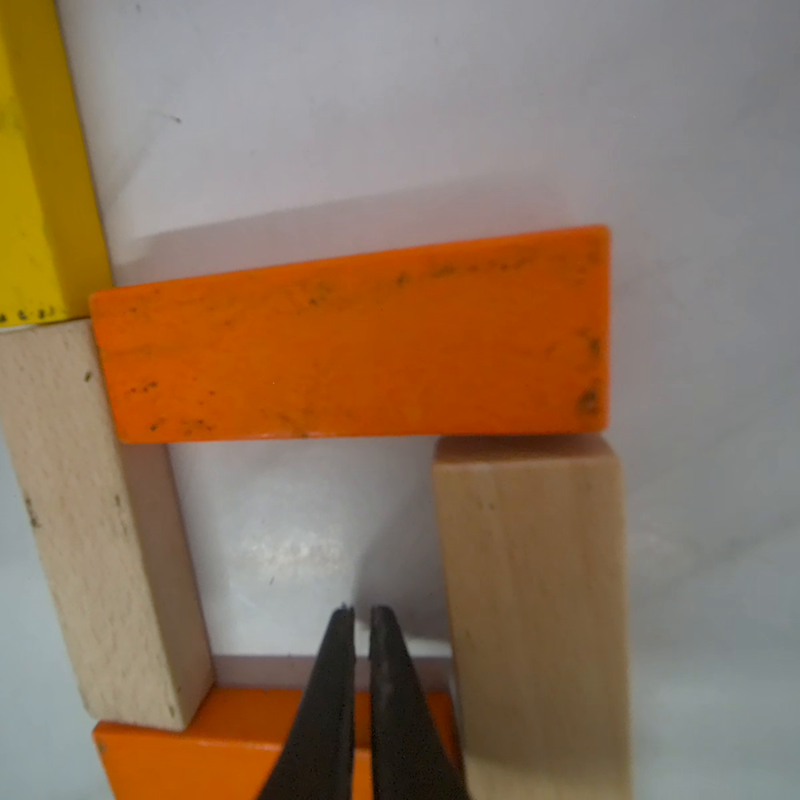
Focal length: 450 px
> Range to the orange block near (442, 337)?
It's 71 millimetres away.
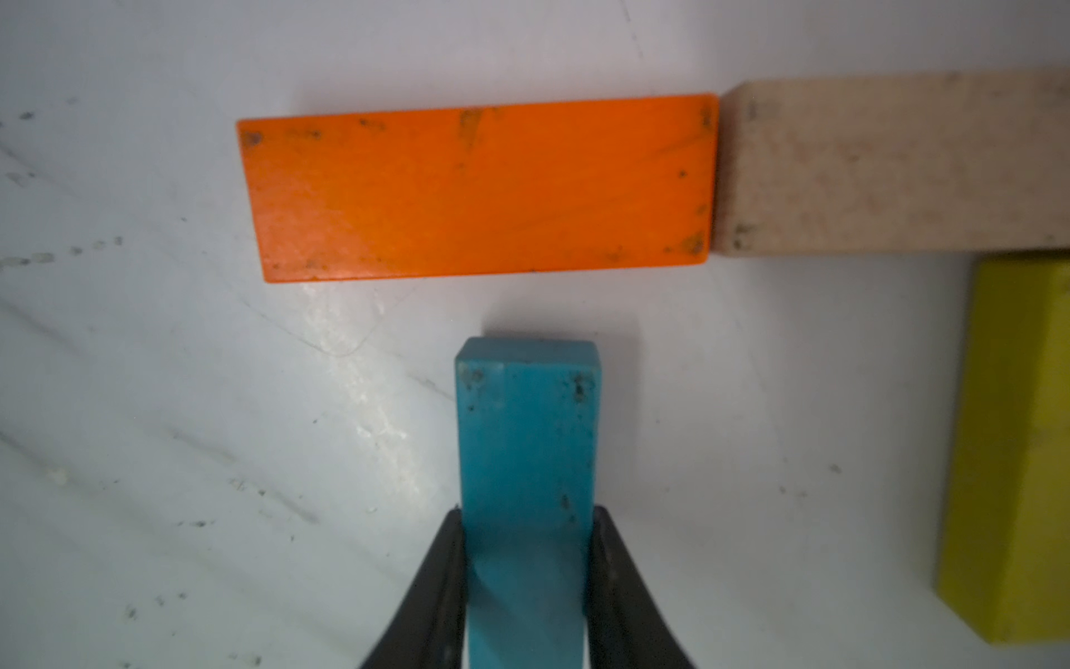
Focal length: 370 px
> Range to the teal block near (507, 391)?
It's 72 millimetres away.
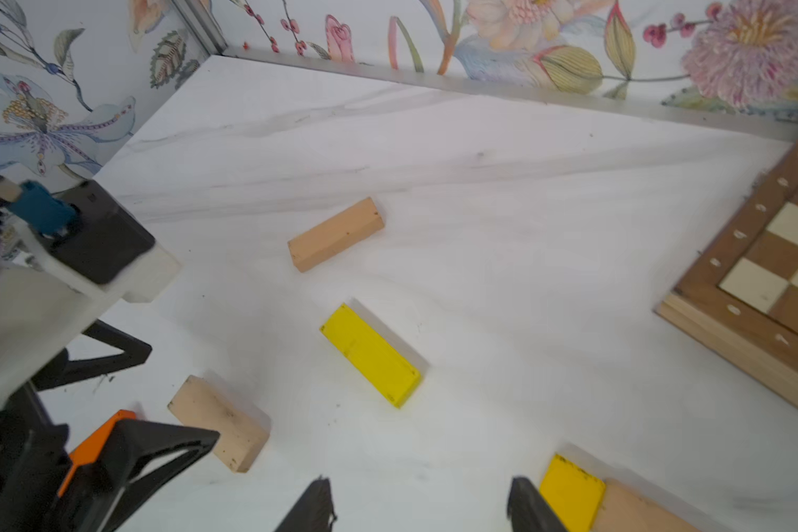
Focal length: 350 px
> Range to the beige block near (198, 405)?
It's 277 millimetres away.
